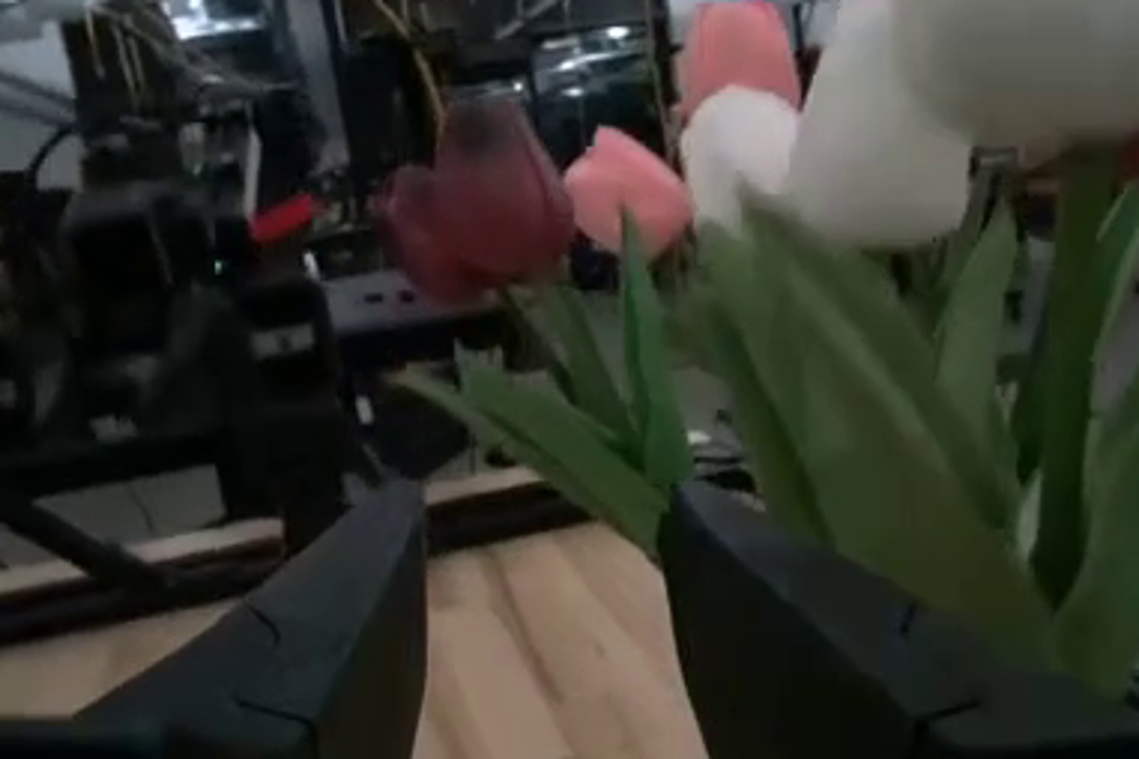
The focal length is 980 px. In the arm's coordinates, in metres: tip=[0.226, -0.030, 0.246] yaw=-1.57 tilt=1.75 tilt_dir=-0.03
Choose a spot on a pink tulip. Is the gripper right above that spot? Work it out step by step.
Pink tulip: at (617, 174)
Where the gripper would land: below the image
Offset right in the image: about 0.048 m
Offset up in the image: about 0.235 m
Image right, in the arm's axes = (cos(yaw), sin(yaw)) = (cos(-1.57), sin(-1.57)) = (0.001, -1.000)
Image up, in the arm's axes = (-sin(yaw), cos(yaw)) = (1.000, 0.001)
Move = offset right * image right + offset up * image up = 0.048 * (0.001, -1.000) + 0.235 * (1.000, 0.001) = (0.235, -0.048) m
Goal = tip + move = (0.226, -0.030) + (0.235, -0.048) = (0.461, -0.078) m
Length of the move = sqrt(0.235^2 + (-0.048)^2) = 0.240 m
Lined up (within 0.02 m)? 0.240 >= 0.02, so no
